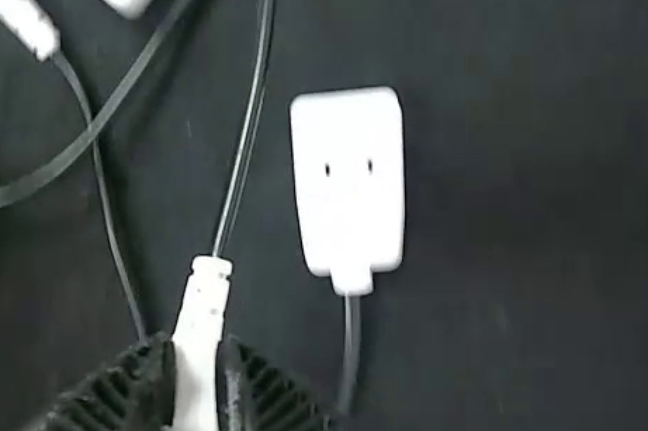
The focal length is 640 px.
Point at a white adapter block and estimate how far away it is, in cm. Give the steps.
Position in the image: (347, 131)
Edge pixels: (297, 196), (404, 188)
Size in the image = sqrt((404 - 297)^2 + (196 - 188)^2) = 107 px
Real size: about 3.0 cm
Distance = focal length * real size / size in the image = 640 * 3.0 / 107 = 17.9 cm
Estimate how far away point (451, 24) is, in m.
0.186
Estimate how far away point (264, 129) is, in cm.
19.8
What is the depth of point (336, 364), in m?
0.216
